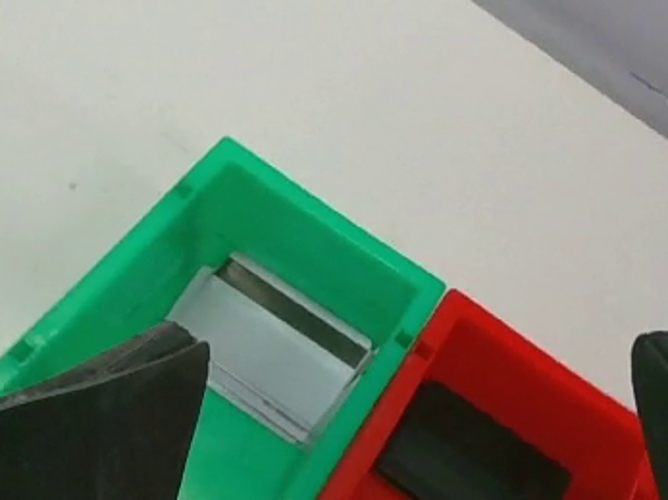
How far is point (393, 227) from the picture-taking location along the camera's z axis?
0.430 m

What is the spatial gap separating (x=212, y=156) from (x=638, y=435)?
0.220 m

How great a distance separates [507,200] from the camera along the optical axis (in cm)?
45.6

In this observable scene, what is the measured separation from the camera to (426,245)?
0.429 meters

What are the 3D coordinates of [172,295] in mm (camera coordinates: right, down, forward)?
(-75, 21, 371)

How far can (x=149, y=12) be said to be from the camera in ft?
1.535

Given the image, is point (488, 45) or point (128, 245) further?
point (488, 45)

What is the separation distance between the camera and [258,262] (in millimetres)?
379

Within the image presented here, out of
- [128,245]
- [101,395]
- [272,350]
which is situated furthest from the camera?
[272,350]

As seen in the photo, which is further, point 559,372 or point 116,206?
point 116,206

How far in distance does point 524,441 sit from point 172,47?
0.300m

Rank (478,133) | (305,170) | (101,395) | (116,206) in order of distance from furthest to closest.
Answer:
(478,133) > (305,170) > (116,206) > (101,395)

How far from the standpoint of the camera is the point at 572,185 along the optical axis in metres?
0.473

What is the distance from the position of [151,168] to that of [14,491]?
343mm

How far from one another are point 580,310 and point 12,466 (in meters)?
0.386

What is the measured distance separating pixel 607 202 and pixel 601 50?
13.5 centimetres

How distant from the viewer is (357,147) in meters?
0.452

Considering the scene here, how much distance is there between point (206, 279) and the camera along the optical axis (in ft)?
1.247

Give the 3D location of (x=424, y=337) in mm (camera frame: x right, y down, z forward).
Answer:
(38, 36, 312)

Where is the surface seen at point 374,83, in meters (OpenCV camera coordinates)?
(0.026, -0.105, 0.479)

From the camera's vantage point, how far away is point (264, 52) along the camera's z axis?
0.472m

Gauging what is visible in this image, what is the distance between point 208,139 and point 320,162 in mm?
63
